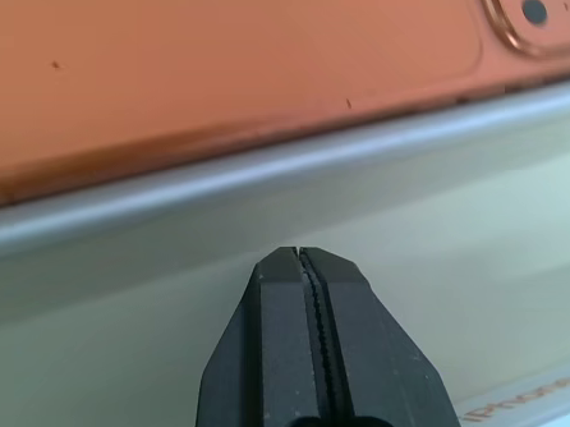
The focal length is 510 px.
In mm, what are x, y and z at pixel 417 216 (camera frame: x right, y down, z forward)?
(29, 1, 113)

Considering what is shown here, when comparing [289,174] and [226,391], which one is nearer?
[226,391]

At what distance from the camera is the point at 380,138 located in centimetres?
9.9

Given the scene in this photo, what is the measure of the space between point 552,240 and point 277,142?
0.250ft

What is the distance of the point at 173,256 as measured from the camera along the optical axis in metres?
0.091

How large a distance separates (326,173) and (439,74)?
0.029m

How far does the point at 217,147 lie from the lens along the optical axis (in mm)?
86

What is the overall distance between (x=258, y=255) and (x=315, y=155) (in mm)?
21

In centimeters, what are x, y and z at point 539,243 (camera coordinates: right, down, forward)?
(6.1, 0.7, 12.4)

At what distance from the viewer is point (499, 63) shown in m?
0.107

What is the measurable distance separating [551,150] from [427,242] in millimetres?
45

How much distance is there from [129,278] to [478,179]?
8.2 cm

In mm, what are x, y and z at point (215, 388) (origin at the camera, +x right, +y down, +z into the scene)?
(-9, 22, 63)

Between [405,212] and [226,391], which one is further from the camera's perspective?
[405,212]

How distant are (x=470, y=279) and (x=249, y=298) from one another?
62 mm

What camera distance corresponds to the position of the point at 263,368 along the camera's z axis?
0.202ft

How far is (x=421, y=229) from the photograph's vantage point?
0.113m

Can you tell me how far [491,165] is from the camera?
0.122m

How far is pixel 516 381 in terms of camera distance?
109 millimetres

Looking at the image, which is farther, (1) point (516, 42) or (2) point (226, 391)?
(1) point (516, 42)

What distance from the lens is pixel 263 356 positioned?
0.063 meters
